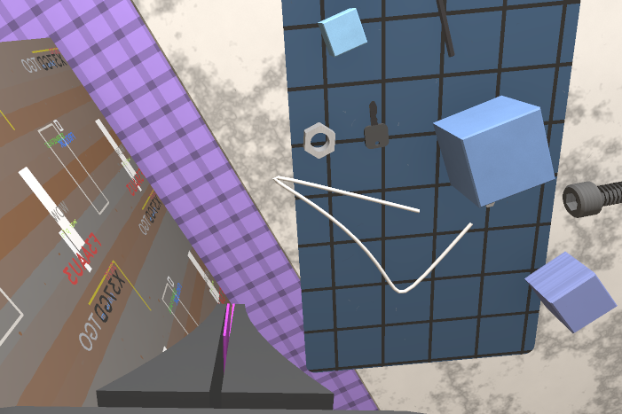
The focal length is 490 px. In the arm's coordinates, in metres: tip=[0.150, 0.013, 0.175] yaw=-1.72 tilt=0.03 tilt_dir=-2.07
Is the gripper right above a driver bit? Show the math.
Driver bit: at (444, 26)
Spot straight below the gripper: (241, 145)
Gap right in the picture ~ 0.165 m
Gap up in the picture ~ 0.103 m
Picture right, in the arm's axes = (cos(yaw), sin(yaw)) = (cos(-1.72), sin(-1.72)) = (-0.149, -0.989)
Picture up, in the arm's axes = (-sin(yaw), cos(yaw)) = (0.989, -0.149)
Move = gap right * picture right + gap up * picture up = 0.165 * (-0.149, -0.989) + 0.103 * (0.989, -0.149) = (0.077, -0.179) m
Goal = tip + move = (0.150, 0.013) + (0.077, -0.179) = (0.227, -0.166) m
Distance to move = sqrt(0.077**2 + (-0.179)**2) = 0.195 m
Lined up (within 0.02 m)? 0.195 >= 0.02, so no
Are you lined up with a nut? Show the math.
Nut: at (323, 149)
Spot straight below the gripper: (241, 145)
Gap right in the picture ~ 0.071 m
Gap up in the picture ~ 0.001 m
Picture right, in the arm's axes = (cos(yaw), sin(yaw)) = (cos(-1.72), sin(-1.72)) = (-0.149, -0.989)
Picture up, in the arm's axes = (-sin(yaw), cos(yaw)) = (0.989, -0.149)
Move = gap right * picture right + gap up * picture up = 0.071 * (-0.149, -0.989) + 0.001 * (0.989, -0.149) = (-0.010, -0.070) m
Goal = tip + move = (0.150, 0.013) + (-0.010, -0.070) = (0.140, -0.057) m
Distance to move = sqrt((-0.010)**2 + (-0.070)**2) = 0.071 m
Lined up (within 0.02 m)? 0.071 >= 0.02, so no
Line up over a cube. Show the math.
Cube: at (495, 150)
Spot straight below the gripper: (241, 145)
Gap right in the picture ~ 0.195 m
Gap up in the picture ~ 0.014 m
Picture right, in the arm's axes = (cos(yaw), sin(yaw)) = (cos(-1.72), sin(-1.72)) = (-0.149, -0.989)
Picture up, in the arm's axes = (-sin(yaw), cos(yaw)) = (0.989, -0.149)
Move = gap right * picture right + gap up * picture up = 0.195 * (-0.149, -0.989) + 0.014 * (0.989, -0.149) = (-0.015, -0.195) m
Goal = tip + move = (0.150, 0.013) + (-0.015, -0.195) = (0.135, -0.182) m
Distance to move = sqrt((-0.015)**2 + (-0.195)**2) = 0.196 m
Lined up already (within 0.02 m)? 0.196 >= 0.02, so no
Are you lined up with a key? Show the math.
Key: at (375, 130)
Spot straight below the gripper: (241, 145)
Gap right in the picture ~ 0.117 m
Gap up in the picture ~ 0.017 m
Picture right, in the arm's axes = (cos(yaw), sin(yaw)) = (cos(-1.72), sin(-1.72)) = (-0.149, -0.989)
Picture up, in the arm's axes = (-sin(yaw), cos(yaw)) = (0.989, -0.149)
Move = gap right * picture right + gap up * picture up = 0.117 * (-0.149, -0.989) + 0.017 * (0.989, -0.149) = (-0.001, -0.118) m
Goal = tip + move = (0.150, 0.013) + (-0.001, -0.118) = (0.149, -0.105) m
Distance to move = sqrt((-0.001)**2 + (-0.118)**2) = 0.118 m
Lined up (within 0.02 m)? 0.118 >= 0.02, so no
